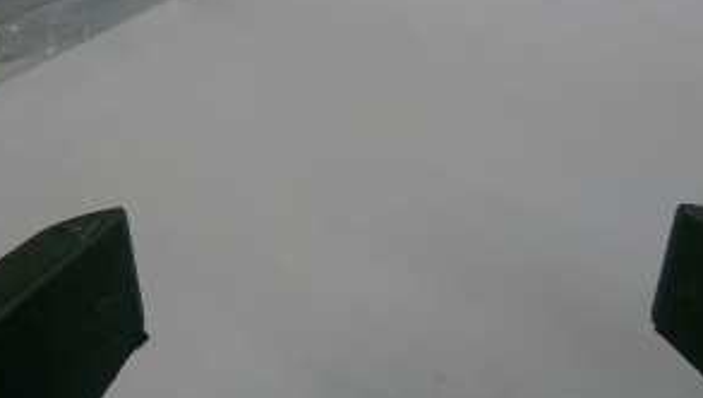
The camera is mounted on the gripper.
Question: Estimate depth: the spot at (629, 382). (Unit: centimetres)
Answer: 14.1 cm

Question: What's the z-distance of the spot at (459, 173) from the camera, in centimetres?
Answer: 22.0 cm

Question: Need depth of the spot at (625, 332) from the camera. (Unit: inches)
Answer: 6.0 in

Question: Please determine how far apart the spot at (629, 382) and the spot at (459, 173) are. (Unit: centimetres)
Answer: 10.5 cm

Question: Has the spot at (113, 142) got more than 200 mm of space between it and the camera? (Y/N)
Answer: Y

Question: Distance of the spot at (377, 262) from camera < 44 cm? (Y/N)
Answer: Y

